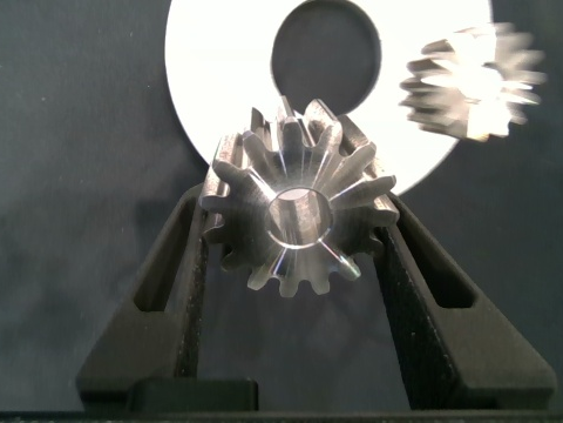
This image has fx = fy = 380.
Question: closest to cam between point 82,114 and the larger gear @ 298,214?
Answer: the larger gear @ 298,214

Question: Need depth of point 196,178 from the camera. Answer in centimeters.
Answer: 18.1 cm

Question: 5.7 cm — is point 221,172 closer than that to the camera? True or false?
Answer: false

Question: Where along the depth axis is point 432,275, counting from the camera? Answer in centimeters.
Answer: 9.4 cm

